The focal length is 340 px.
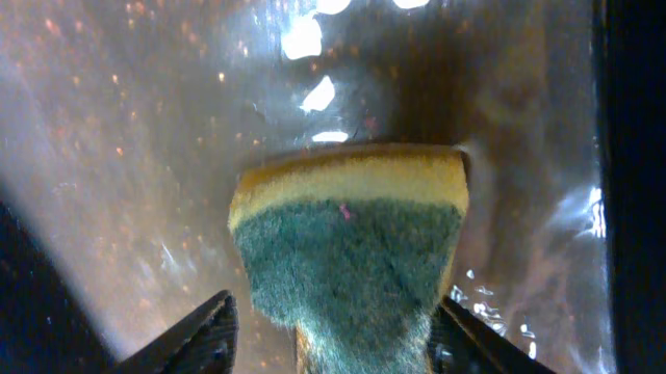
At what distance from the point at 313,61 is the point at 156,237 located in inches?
3.02

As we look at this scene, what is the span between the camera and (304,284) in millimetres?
90

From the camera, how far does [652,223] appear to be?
0.083 meters

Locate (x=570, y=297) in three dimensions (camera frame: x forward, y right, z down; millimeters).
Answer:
(98, 71, 33)

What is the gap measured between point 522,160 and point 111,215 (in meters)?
0.124

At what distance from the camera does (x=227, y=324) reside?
0.292 feet

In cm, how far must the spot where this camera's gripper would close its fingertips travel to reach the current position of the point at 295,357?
4.2

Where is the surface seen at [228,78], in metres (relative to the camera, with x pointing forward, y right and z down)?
(0.087, -0.026, -0.028)

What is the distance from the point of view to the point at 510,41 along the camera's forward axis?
0.074m

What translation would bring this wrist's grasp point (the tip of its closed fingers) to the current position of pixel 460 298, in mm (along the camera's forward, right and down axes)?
(9, 40, 0)

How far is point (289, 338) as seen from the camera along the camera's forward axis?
120 millimetres

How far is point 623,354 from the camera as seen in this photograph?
0.334 feet

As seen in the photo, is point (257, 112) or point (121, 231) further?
point (121, 231)

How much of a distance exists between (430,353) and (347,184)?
53 mm

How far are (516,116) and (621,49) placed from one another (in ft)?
0.077

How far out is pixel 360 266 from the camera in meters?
0.084

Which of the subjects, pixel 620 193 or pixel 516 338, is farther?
pixel 516 338

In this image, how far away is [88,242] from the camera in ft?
0.379

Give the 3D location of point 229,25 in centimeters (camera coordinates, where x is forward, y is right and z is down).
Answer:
(8.2, -2.4, -3.9)

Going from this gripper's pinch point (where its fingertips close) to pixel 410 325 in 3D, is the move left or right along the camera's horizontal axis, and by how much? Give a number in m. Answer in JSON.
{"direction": "right", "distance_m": 0.021}

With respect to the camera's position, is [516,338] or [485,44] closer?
[485,44]

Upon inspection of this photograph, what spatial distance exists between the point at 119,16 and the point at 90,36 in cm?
1.1

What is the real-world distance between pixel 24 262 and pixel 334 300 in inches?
4.28

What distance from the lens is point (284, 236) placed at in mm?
87

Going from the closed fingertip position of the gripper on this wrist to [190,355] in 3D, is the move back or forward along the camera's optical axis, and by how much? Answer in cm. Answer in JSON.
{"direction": "back", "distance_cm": 2.8}
